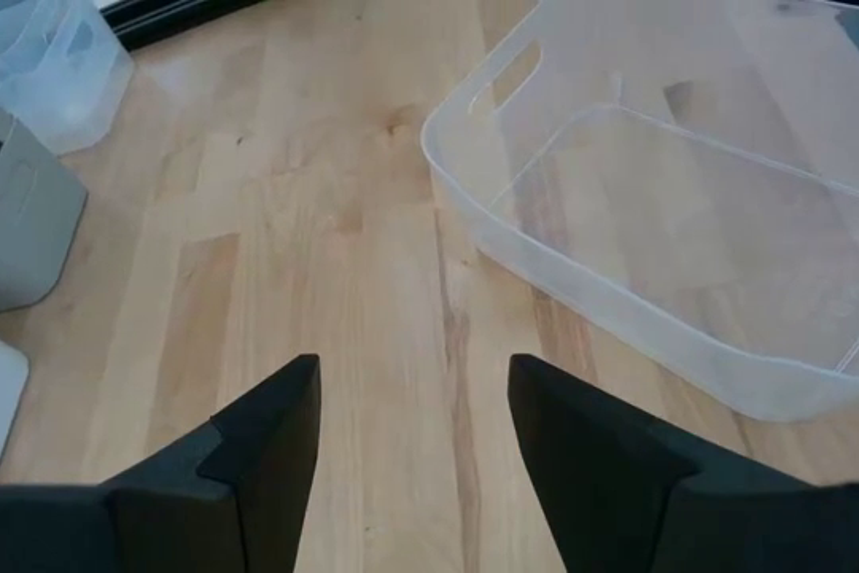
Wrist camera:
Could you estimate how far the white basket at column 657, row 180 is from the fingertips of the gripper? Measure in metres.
0.236 m
